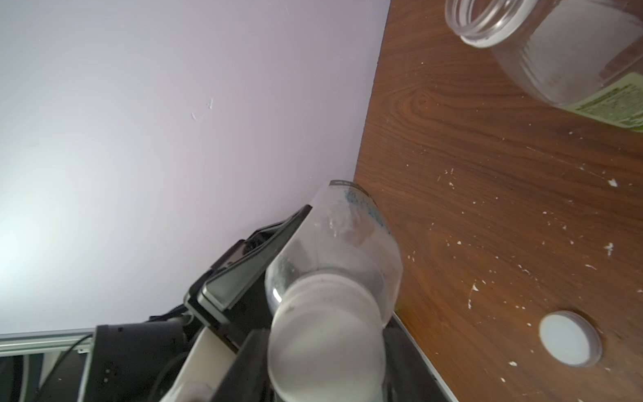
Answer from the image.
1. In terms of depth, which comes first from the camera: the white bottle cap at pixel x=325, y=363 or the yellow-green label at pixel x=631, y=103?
the white bottle cap
